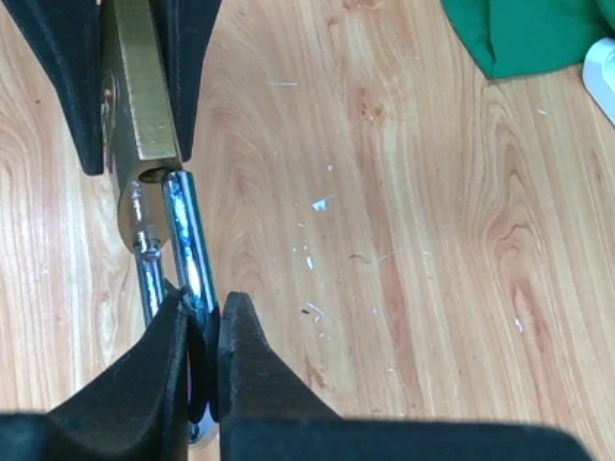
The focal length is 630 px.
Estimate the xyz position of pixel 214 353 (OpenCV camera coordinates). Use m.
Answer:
(-0.015, 0.020, 0.101)

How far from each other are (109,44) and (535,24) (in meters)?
0.420

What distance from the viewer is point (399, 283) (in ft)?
1.445

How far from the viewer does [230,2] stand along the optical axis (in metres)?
0.463

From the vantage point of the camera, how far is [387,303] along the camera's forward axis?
1.427 ft

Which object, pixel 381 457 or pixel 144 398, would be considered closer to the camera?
pixel 381 457

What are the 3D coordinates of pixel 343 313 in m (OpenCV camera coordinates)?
(0.023, 0.056, 0.427)

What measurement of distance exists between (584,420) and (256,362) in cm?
41.3

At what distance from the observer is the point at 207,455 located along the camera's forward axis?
0.041 metres

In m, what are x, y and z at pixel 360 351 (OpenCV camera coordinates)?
(0.034, 0.080, 0.423)

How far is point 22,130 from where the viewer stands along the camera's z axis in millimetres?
406

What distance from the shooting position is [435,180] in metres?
0.465

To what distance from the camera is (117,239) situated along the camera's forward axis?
1.328 feet

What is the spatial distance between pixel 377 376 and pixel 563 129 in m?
0.240

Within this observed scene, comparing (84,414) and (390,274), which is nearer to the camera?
(84,414)

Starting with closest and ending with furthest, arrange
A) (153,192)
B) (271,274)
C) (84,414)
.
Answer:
(84,414) < (153,192) < (271,274)

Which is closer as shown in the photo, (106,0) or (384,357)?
(106,0)

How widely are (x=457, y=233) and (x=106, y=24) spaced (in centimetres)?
34.9

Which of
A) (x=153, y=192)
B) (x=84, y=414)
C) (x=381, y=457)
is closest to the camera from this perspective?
(x=381, y=457)

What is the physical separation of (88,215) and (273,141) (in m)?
0.137

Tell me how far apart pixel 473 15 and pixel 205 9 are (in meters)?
0.389

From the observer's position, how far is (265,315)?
41.5 centimetres

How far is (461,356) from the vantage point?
0.438 meters
